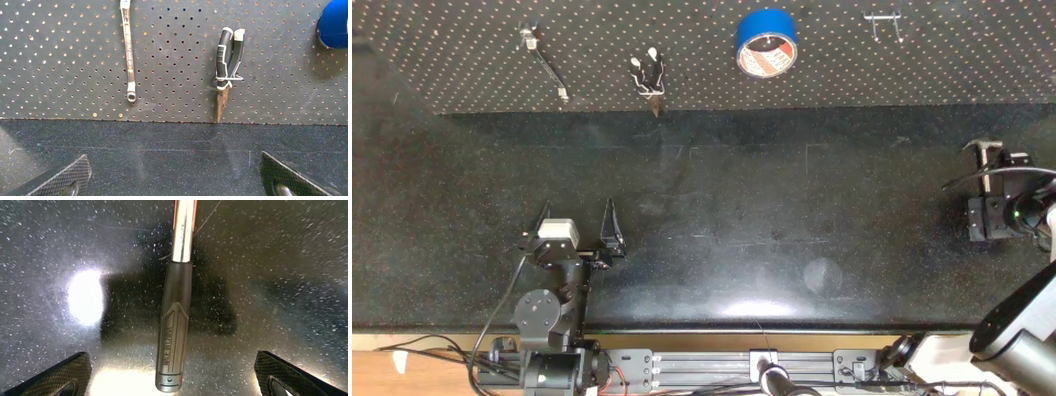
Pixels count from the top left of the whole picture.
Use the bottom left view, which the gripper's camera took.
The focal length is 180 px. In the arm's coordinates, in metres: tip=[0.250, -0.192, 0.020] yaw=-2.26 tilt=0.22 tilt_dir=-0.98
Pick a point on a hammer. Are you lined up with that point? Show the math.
Hammer: pixel (175, 322)
Going straight down, the gripper lands at: (173, 353)
Error right in the image ≈ 0.000 m
Error up in the image ≈ 0.018 m
Image right, in the arm's axes = (cos(yaw), sin(yaw)) = (cos(-2.26), sin(-2.26)) = (-0.636, -0.772)
Image up, in the arm's axes = (-sin(yaw), cos(yaw)) = (0.772, -0.636)
Move = error right * image right + error up * image up = 0.000 * (-0.636, -0.772) + 0.018 * (0.772, -0.636) = (0.014, -0.011) m
Target = tip + move = (0.250, -0.192) + (0.014, -0.011) = (0.264, -0.203) m
Distance to move = sqrt(0.014^2 + (-0.011)^2) = 0.018 m
Lined up (within 0.02 m)? 0.018 < 0.02, so yes
